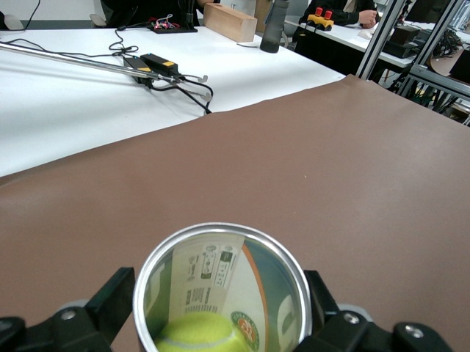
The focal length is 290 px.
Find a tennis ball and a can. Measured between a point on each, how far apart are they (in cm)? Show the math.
Tennis ball: at (201, 331), depth ≈ 18.1 cm
Can: at (229, 270), depth ≈ 16.8 cm
Gap in the image plane ≈ 4.7 cm
Depth gap = 18.1 - 16.8 = 1.3 cm
Straight-line distance = sqrt(gap in the image plane^2 + depth gap^2) = sqrt(4.7^2 + 1.3^2) = 4.9 cm
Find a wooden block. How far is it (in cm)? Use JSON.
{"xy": [232, 23], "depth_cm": 116.2}
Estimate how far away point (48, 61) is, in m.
0.716
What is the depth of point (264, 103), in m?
0.747
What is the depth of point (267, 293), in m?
0.160
